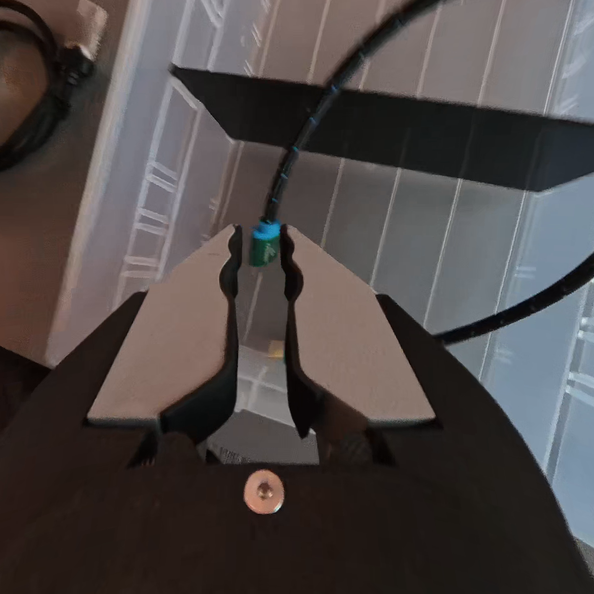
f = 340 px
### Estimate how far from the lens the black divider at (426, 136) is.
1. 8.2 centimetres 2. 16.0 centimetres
2

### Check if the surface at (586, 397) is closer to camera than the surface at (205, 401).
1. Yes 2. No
2

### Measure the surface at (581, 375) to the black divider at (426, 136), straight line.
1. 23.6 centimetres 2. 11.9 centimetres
2

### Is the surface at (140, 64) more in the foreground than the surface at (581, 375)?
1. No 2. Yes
2

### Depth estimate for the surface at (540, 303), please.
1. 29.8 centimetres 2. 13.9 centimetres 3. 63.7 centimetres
2

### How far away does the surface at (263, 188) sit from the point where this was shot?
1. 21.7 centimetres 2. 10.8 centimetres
1

